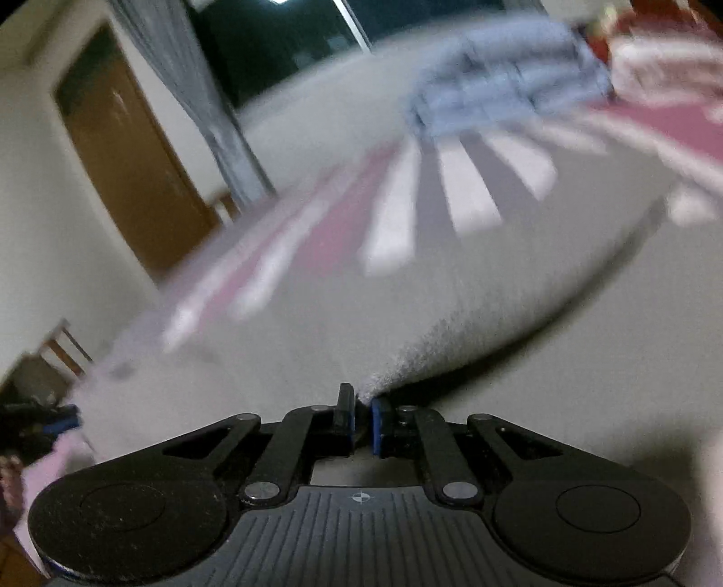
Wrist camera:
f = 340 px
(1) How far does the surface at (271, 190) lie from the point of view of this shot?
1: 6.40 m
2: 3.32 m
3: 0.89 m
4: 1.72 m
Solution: 4: 1.72 m
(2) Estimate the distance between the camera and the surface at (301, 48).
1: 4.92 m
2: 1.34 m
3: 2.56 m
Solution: 2: 1.34 m
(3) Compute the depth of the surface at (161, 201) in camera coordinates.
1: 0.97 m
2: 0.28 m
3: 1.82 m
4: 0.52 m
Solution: 3: 1.82 m
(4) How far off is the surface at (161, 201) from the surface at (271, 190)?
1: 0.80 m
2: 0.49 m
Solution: 1: 0.80 m
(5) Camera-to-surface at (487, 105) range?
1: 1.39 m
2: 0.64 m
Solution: 2: 0.64 m
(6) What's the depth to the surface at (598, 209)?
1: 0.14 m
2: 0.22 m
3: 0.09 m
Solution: 2: 0.22 m
